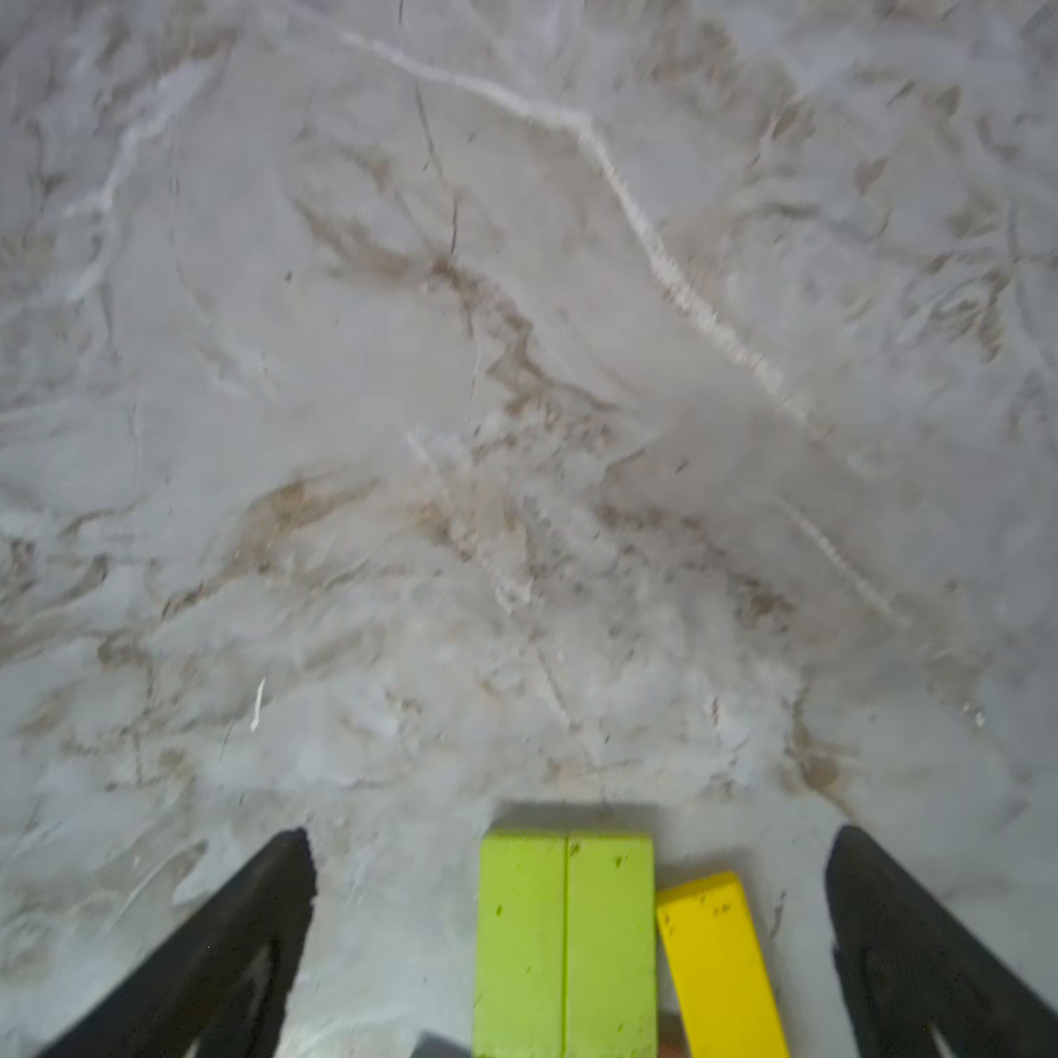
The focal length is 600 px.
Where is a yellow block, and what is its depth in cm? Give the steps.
Position in the image: (733, 979)
Edge pixels: (675, 987), (763, 963)
Size in pixels = √((763 - 675)² + (987 - 963)²) = 91 px
Actual size ≈ 2.9 cm
Distance from the camera = focal length · actual size / size in pixels = 600 · 2.9 / 91 = 19.1 cm
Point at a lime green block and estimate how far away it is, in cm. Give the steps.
Position in the image: (610, 861)
Edge pixels: (566, 945), (654, 945)
Size in pixels = 654 - 566 = 88 px
Actual size ≈ 2.9 cm
Distance from the camera = focal length · actual size / size in pixels = 600 · 2.9 / 88 = 19.8 cm
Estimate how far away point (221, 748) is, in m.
0.230
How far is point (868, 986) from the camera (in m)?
0.084
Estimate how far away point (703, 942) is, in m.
0.196
